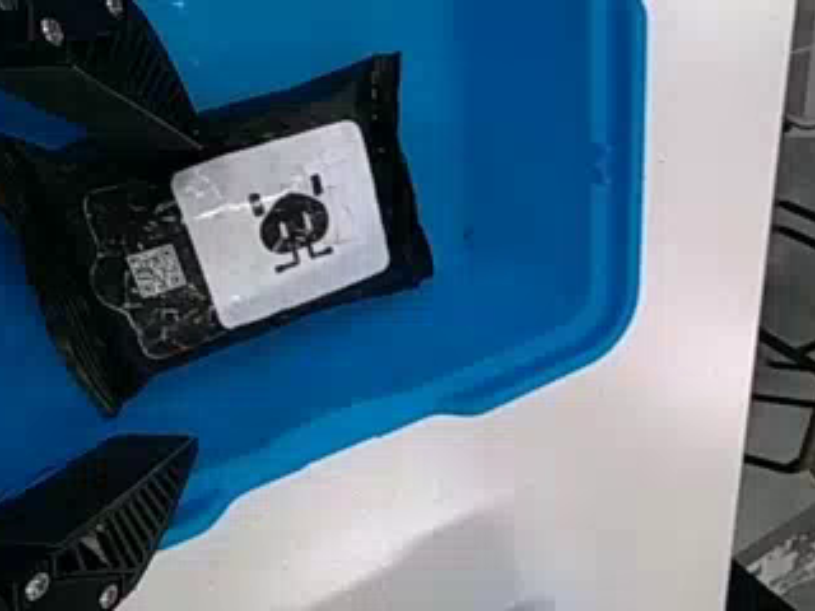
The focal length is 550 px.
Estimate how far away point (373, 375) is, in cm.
19.3
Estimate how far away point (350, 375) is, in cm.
19.5
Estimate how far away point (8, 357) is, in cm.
18.0
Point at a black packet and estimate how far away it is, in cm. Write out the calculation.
Location: (194, 248)
Edge pixels: (28, 280), (415, 199)
Span in the image = √((415 - 28)² + (280 - 199)²) = 395 px
Real span ≈ 12.8 cm
Depth = focal length · real span / span in the image = 550 · 12.8 / 395 = 17.8 cm
